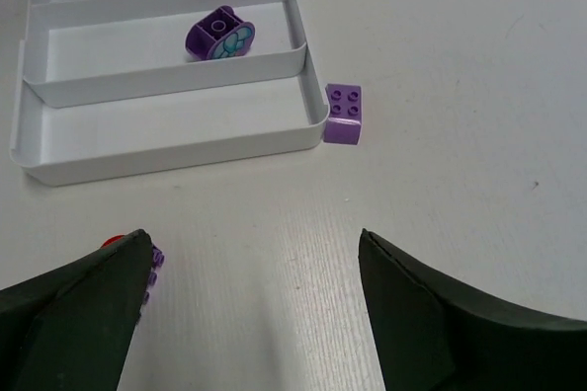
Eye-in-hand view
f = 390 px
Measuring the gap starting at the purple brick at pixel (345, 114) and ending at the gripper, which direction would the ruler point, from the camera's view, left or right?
left
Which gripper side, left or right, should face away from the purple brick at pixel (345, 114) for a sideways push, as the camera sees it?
left
